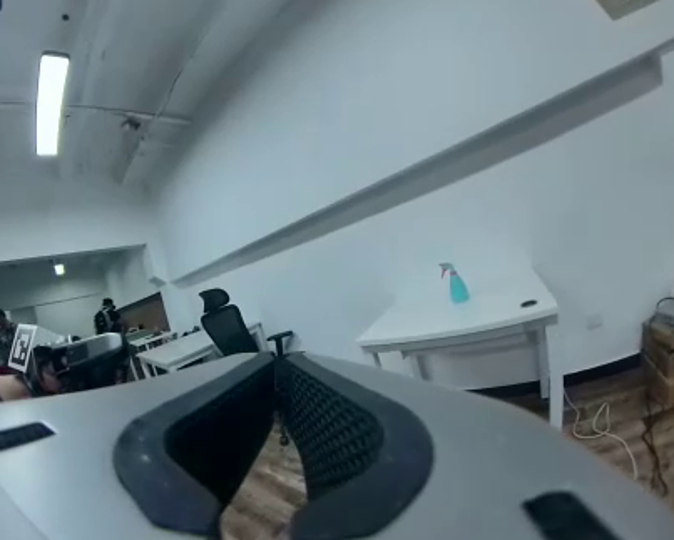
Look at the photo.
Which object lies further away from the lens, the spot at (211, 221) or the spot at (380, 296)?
the spot at (211, 221)
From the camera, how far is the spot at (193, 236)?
2.48 m
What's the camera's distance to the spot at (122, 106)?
1.62 m
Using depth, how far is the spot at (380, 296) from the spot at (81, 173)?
4.00 m
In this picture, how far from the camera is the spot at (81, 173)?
2.14 m
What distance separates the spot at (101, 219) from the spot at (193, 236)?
1.53 m
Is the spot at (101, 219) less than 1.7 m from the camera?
no
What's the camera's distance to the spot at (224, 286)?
2.59 m
